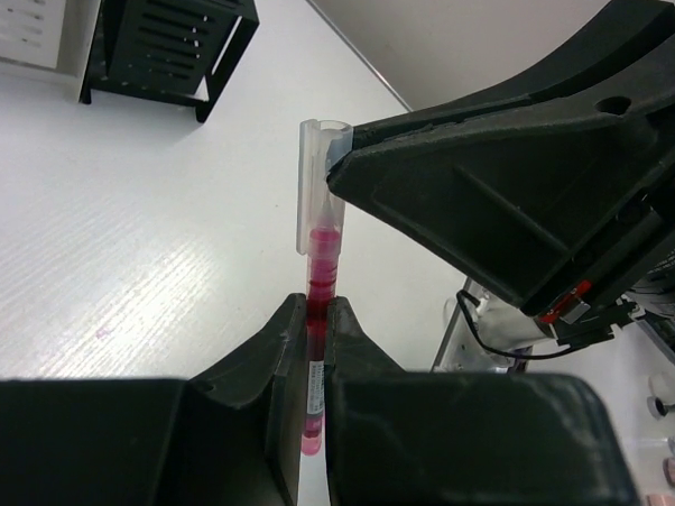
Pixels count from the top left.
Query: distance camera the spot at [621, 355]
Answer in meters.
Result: About 0.723 meters.
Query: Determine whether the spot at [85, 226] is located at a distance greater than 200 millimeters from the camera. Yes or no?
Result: Yes.
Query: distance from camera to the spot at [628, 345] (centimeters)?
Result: About 75.2 centimeters.
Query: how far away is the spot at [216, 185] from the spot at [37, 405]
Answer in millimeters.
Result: About 395 millimeters.
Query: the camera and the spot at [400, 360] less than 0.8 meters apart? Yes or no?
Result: Yes.
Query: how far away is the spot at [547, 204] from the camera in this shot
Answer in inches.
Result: About 5.3 inches.
